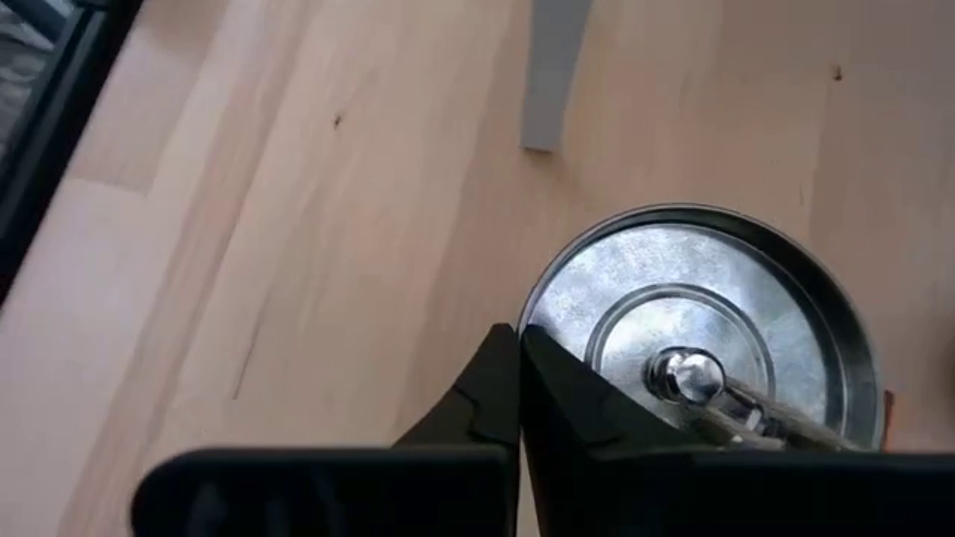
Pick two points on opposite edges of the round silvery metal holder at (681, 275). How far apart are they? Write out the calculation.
True size ~ 8.8 cm
Opposite edges: (579, 236), (882, 428)
Size in pixels = sqrt((882 - 579)**2 + (428 - 236)**2) = 359 px
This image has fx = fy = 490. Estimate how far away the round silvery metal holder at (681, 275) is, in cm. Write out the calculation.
Depth = focal length * true size / size in pixels = 490 * 8.8 / 359 = 12.0 cm
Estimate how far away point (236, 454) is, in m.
0.035
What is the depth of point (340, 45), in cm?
23.0
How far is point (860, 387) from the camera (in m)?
0.122
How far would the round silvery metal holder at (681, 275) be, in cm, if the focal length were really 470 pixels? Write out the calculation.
Depth = focal length * true size / size in pixels = 470 * 8.8 / 359 = 11.5 cm
